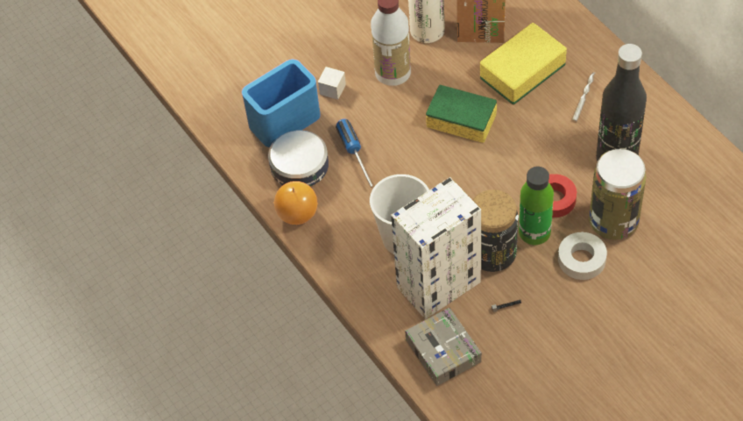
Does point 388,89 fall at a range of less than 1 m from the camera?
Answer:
no
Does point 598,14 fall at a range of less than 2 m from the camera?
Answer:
no
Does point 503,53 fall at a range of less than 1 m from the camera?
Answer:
no
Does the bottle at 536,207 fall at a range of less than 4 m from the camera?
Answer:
yes
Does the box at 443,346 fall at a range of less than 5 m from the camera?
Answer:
yes
